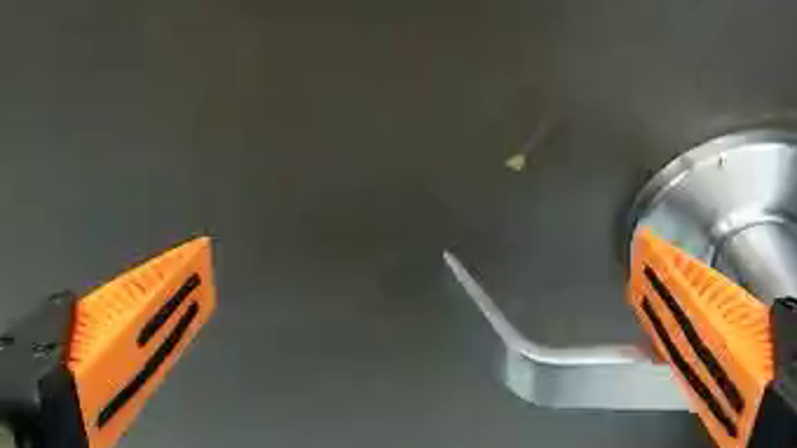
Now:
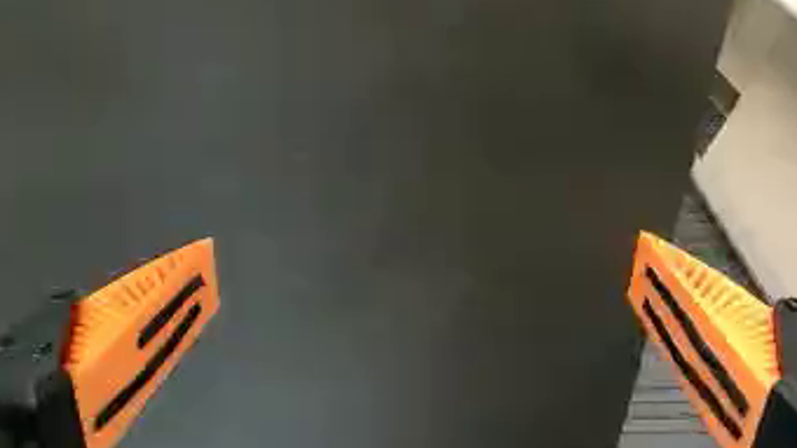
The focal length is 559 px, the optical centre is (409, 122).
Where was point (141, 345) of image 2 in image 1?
on the gripper
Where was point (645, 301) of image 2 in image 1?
on the gripper
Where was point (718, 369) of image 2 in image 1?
on the gripper
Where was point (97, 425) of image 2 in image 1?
on the gripper
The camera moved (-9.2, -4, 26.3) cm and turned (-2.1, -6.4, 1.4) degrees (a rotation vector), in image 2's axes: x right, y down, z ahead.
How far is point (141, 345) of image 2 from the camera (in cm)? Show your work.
In image 1: it moves with the camera, so can't triangulate
Estimated depth ≈ 14.7 cm
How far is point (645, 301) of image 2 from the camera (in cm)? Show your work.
In image 1: it moves with the camera, so can't triangulate
Estimated depth ≈ 17.5 cm
